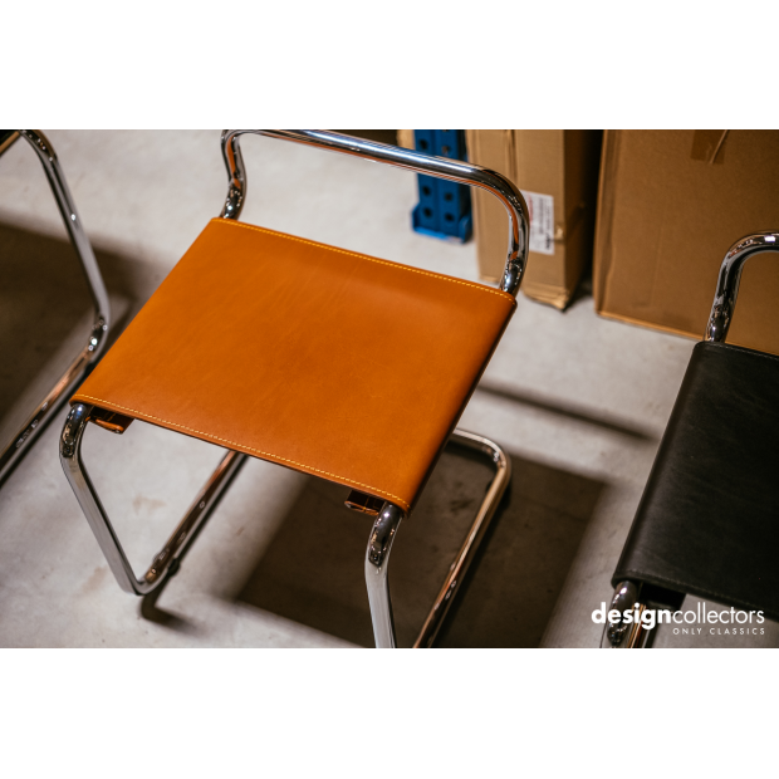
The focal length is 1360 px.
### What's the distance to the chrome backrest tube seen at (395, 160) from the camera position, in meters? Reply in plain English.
It's about 1.88 m away.

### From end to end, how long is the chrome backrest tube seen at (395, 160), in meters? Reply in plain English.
I'd say 0.44 m.

